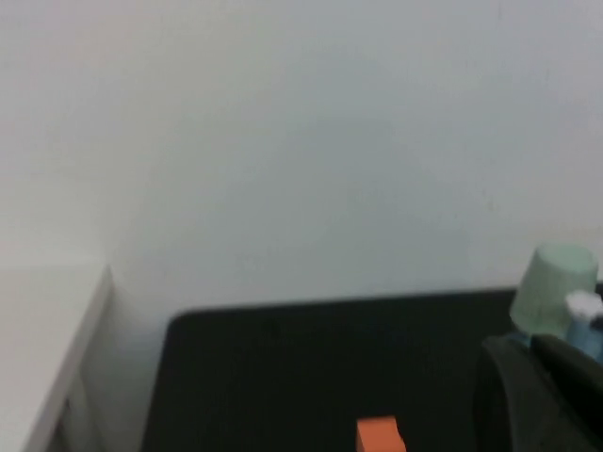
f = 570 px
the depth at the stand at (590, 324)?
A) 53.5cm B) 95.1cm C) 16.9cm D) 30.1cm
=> A
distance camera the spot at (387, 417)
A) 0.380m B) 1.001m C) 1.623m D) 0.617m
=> D
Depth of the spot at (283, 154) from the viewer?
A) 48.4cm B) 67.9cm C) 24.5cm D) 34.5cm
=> B
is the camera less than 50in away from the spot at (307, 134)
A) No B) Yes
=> B
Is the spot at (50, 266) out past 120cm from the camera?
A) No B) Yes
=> A
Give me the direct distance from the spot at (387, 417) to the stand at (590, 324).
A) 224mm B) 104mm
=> A
